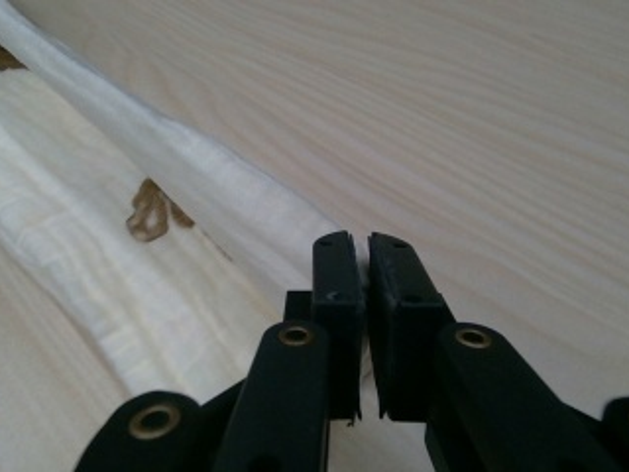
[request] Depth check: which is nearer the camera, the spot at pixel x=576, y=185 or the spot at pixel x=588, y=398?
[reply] spot at pixel x=588, y=398
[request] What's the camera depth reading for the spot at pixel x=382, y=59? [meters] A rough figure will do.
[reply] 0.24
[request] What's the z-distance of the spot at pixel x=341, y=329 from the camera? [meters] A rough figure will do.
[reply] 0.07
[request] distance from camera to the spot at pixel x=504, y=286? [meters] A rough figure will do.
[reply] 0.16
